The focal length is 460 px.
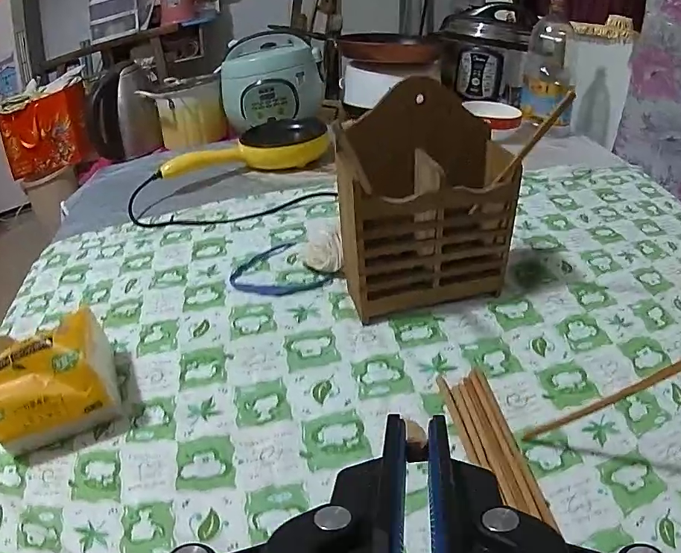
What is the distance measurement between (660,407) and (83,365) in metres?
0.45

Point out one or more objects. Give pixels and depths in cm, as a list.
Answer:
- desk (601,285): 42.2 cm
- slatted wooden holder (434,225): 36.5 cm
- stick (538,136): 32.4 cm
- yellow tissue pack (50,381): 29.1 cm

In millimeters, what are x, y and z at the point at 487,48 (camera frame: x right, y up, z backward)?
(302, 510, -886)

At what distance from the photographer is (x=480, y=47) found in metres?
0.89

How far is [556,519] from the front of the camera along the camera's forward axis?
0.771 feet

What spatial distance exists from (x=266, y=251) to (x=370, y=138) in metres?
0.19

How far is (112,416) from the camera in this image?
324 millimetres

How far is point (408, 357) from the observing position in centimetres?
36.5

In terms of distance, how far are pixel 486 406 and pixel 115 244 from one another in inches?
19.61

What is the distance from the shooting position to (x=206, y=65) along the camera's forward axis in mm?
1975

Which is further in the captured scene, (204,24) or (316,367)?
(204,24)

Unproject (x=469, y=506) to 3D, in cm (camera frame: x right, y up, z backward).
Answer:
(2.4, -4.5, -7.9)

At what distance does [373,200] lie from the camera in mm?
341

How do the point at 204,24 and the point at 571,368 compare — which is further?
the point at 204,24

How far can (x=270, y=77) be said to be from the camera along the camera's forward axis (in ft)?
2.75

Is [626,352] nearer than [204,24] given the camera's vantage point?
Yes

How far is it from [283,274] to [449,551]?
0.41 meters

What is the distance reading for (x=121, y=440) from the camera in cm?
31.3
